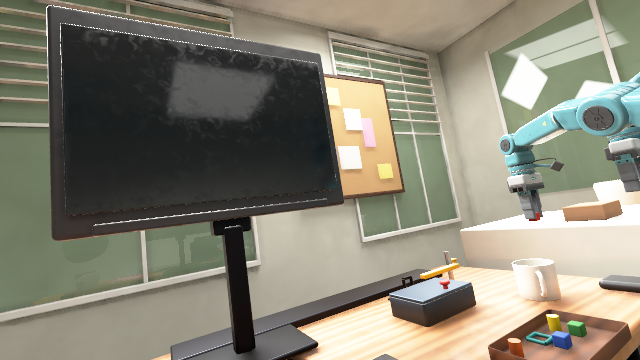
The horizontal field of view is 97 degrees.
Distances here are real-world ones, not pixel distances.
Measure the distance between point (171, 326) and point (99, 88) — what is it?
1692mm

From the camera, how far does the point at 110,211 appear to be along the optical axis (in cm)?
63.8

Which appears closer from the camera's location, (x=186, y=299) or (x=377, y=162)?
(x=186, y=299)

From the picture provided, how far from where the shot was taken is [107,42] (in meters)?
0.695

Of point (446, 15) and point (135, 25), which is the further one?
point (446, 15)

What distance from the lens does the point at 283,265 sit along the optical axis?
7.378 ft

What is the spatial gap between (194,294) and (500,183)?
10.559 ft

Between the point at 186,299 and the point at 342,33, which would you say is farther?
the point at 342,33

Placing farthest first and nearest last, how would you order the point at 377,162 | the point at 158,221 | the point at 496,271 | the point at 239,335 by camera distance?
the point at 377,162
the point at 496,271
the point at 239,335
the point at 158,221

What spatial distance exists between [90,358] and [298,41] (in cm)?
282.1

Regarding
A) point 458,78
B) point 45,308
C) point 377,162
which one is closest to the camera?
point 45,308

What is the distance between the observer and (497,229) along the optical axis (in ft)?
4.291

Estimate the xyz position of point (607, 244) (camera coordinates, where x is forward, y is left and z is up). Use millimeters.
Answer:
(986, -998, -224)

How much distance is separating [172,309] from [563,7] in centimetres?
407.1

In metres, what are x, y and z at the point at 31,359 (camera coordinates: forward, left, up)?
(1.506, 1.529, -0.951)

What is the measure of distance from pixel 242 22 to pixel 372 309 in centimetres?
252.0

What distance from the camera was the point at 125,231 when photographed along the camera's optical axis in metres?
0.645

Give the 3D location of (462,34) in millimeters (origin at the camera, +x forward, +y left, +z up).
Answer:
(3420, -1714, 1751)

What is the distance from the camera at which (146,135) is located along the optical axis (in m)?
0.697

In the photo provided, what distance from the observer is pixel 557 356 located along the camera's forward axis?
537 mm

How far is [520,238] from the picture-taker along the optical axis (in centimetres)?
122.5

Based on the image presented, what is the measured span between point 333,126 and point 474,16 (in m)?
2.080

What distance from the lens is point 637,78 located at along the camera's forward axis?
735 millimetres
